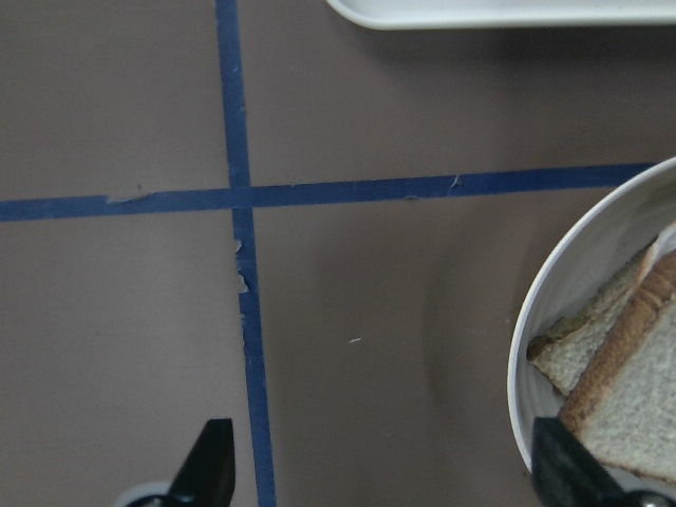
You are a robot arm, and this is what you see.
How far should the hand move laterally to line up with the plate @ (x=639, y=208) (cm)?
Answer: right by 11.6 cm
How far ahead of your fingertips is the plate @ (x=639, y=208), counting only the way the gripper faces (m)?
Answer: ~0.061 m
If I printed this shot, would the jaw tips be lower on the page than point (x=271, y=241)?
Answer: yes
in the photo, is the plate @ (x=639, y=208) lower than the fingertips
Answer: no
